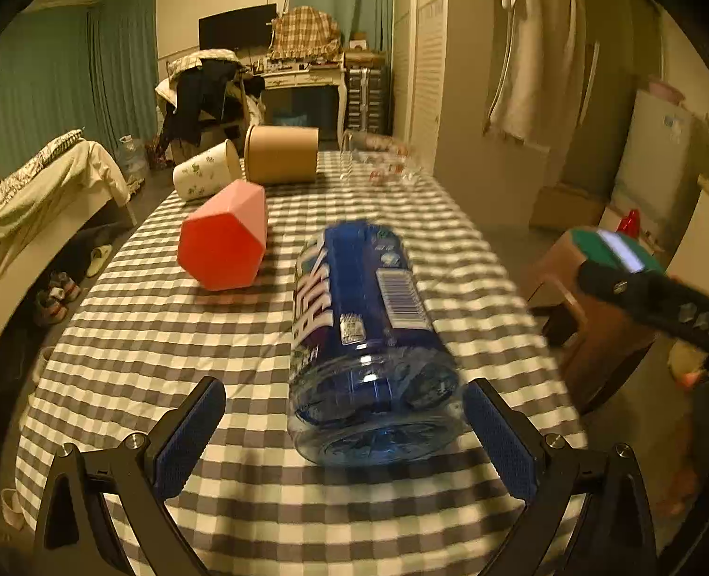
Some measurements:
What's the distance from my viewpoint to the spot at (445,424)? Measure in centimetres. 9.2
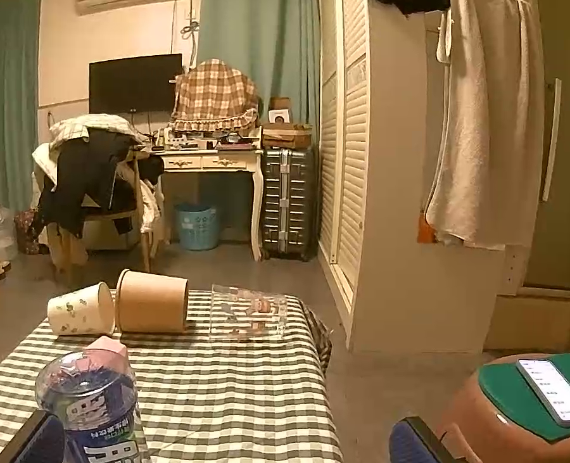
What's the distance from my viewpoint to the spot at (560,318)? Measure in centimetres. 147.7
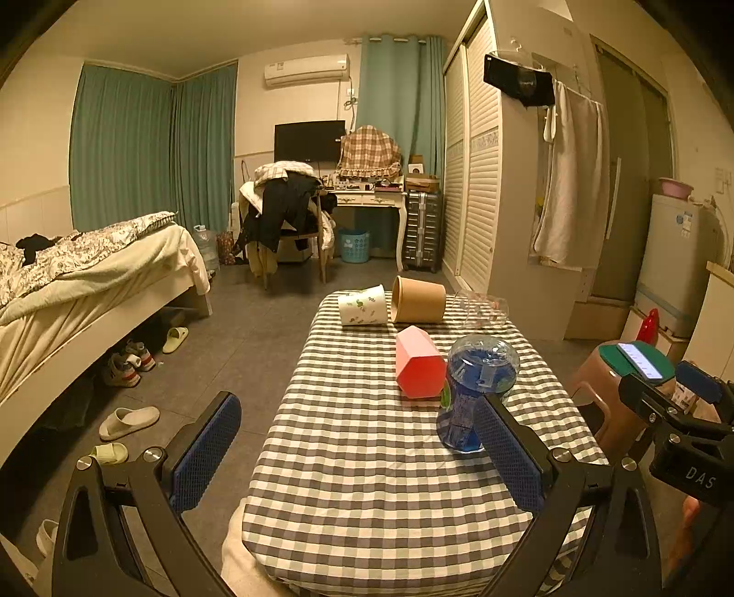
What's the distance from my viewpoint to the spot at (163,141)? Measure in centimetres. 234.6
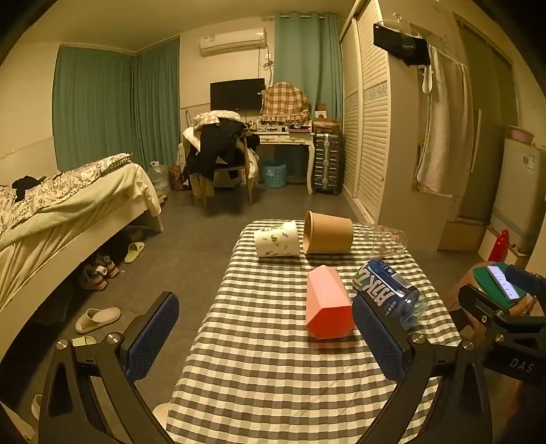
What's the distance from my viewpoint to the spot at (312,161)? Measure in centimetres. 216.8
